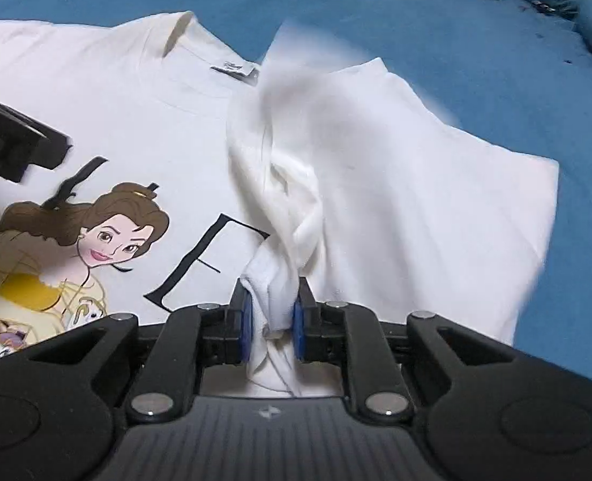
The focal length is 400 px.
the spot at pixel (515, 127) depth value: 30.4 cm
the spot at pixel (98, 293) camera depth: 13.1 cm
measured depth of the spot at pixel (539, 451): 4.5 cm
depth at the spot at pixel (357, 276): 14.5 cm
